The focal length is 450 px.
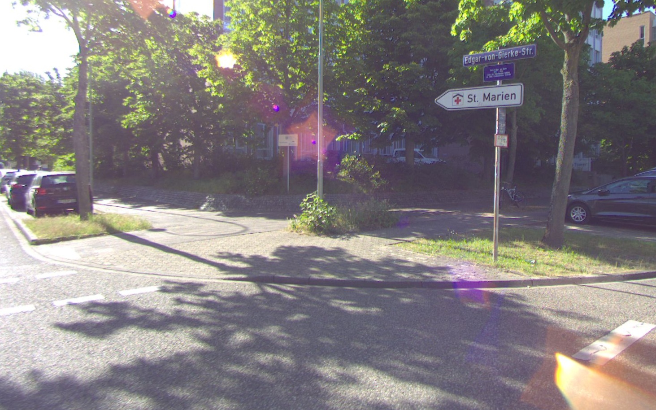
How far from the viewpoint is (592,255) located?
24.4 feet

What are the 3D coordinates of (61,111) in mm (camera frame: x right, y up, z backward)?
(-16914, 5756, -28999)

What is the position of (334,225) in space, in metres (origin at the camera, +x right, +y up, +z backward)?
(0.17, -0.45, -10.59)

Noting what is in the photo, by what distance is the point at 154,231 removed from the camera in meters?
10.9

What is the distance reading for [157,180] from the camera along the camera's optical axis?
25356 mm

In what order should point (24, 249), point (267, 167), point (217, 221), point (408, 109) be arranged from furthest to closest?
point (267, 167)
point (408, 109)
point (217, 221)
point (24, 249)

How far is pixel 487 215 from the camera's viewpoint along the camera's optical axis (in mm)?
13618

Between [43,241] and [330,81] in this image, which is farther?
[330,81]

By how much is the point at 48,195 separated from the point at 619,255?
15.7 metres

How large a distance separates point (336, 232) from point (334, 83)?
8584 mm

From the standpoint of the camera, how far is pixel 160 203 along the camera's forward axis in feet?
62.5

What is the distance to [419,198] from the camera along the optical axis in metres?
17.9

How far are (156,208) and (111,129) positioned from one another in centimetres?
796

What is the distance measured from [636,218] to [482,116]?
25.1ft

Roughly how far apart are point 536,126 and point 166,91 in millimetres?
19163

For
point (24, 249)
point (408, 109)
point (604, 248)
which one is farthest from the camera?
point (408, 109)

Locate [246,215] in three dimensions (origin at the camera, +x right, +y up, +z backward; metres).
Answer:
(-2.48, -0.31, -13.83)

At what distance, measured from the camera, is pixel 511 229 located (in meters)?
10.2

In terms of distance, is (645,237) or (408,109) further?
(408,109)

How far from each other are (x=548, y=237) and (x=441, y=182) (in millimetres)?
11448

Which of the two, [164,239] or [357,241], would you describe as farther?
[164,239]

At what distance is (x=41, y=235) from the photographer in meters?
10.3

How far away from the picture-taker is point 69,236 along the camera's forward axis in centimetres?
1041
